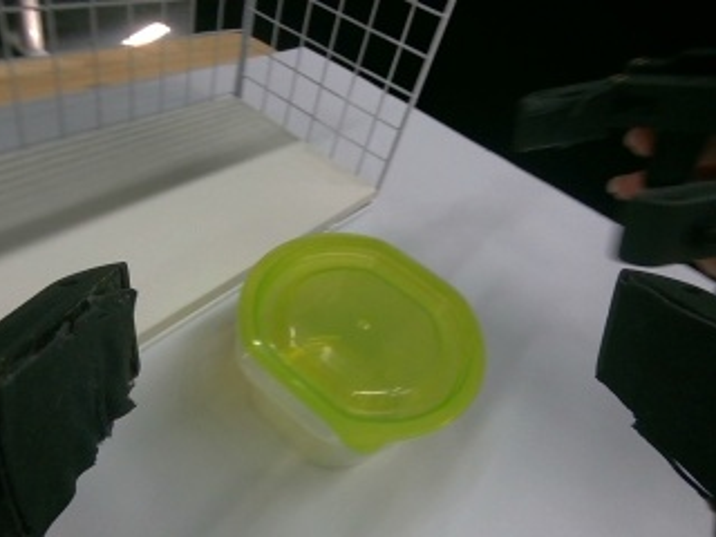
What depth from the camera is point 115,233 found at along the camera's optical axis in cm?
25.6

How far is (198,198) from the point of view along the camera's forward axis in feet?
0.982

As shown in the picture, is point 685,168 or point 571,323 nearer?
point 685,168

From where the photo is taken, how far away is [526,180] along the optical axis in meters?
0.499

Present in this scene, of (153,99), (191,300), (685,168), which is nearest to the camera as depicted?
(685,168)

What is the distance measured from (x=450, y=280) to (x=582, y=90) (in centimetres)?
15.8

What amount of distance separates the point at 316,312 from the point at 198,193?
0.471ft

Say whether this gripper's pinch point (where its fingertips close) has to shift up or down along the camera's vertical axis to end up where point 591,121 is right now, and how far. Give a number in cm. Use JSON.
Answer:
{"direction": "up", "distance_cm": 7.1}

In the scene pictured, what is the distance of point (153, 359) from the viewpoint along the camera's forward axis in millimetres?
227

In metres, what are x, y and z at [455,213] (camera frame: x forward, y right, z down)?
(0.409, 0.080, -0.045)

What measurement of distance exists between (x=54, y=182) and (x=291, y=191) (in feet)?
0.481

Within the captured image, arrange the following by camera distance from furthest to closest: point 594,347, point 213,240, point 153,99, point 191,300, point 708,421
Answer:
point 153,99 > point 594,347 > point 213,240 > point 191,300 > point 708,421

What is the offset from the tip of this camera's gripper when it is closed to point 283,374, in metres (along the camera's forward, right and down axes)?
(0.056, -0.028, 0.030)

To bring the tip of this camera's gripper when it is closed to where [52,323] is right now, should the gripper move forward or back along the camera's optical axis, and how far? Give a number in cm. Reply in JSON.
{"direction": "back", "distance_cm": 4.9}

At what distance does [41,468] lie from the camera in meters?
0.062

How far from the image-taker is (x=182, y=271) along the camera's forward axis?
0.253m

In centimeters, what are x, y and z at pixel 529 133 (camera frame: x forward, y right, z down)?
(22.3, 7.6, -6.1)

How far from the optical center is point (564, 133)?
220mm

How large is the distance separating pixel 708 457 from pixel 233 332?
0.214 metres

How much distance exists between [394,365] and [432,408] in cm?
2.4

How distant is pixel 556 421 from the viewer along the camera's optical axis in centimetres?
28.0

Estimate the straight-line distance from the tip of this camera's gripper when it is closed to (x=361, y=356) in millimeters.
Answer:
91

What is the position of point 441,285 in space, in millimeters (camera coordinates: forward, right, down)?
(235, 39, 8)

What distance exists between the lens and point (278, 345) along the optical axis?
0.185 meters

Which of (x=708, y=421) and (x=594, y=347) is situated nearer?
(x=708, y=421)

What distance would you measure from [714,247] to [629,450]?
0.179 meters

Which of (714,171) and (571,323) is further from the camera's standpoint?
(571,323)
